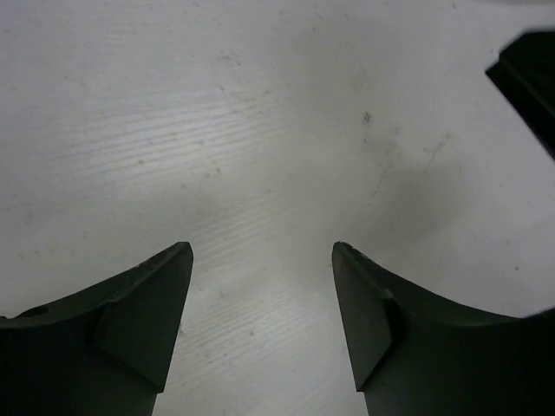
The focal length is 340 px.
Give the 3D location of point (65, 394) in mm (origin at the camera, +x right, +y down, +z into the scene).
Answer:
(-40, 35, 65)

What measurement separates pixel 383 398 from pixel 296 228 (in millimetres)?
148

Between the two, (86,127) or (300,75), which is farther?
(300,75)

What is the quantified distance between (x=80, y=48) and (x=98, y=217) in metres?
0.087

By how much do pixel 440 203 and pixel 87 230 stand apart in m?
0.277

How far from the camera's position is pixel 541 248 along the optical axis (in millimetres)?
380

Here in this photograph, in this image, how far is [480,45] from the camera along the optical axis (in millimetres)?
341

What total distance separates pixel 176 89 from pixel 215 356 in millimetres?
157

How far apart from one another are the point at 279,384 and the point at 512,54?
21.3cm

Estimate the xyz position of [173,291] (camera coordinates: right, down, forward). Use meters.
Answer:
(-0.036, 0.030, 0.127)

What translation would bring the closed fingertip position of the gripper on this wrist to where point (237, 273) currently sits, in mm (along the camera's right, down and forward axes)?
(-16, 20, 57)

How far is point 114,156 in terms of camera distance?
0.177 meters

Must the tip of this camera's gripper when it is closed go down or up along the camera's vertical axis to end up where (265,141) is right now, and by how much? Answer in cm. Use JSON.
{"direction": "up", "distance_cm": 6.3}

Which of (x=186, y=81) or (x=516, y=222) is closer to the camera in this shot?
(x=186, y=81)

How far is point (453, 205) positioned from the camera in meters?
0.308

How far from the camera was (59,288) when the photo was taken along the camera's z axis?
0.533 feet

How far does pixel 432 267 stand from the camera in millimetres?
291

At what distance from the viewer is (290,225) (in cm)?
22.6

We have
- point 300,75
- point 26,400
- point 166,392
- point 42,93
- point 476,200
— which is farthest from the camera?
point 476,200

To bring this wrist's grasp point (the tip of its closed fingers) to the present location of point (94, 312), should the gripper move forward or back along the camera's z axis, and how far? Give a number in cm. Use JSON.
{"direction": "back", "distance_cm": 7.5}

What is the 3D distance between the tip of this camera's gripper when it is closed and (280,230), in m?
0.074

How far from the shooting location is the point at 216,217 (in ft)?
0.662

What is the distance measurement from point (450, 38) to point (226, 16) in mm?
230

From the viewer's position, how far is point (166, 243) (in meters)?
0.188

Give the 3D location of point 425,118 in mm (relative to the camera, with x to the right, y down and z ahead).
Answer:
(136, -83, 295)

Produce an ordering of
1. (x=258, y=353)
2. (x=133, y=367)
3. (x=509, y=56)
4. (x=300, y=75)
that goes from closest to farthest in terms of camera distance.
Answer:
(x=133, y=367)
(x=509, y=56)
(x=258, y=353)
(x=300, y=75)
